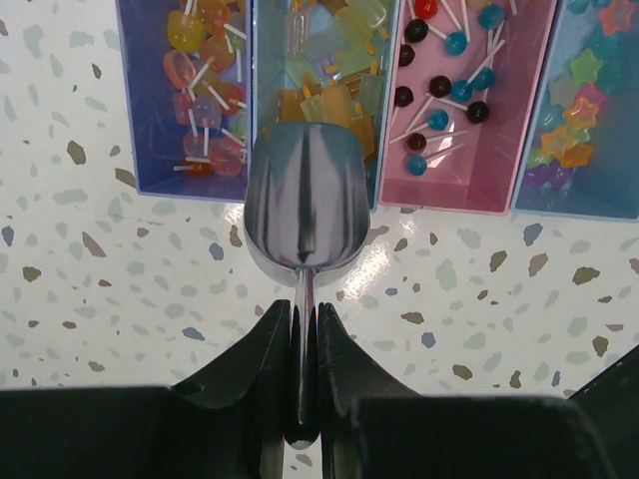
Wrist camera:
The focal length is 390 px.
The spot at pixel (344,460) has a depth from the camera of 2.0 inches.
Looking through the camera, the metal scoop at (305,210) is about 5.2 inches away.
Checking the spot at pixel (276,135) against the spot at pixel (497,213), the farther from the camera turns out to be the spot at pixel (497,213).
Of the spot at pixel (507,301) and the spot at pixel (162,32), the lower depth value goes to the spot at pixel (162,32).
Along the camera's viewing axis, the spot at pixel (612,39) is 9.3 inches out.
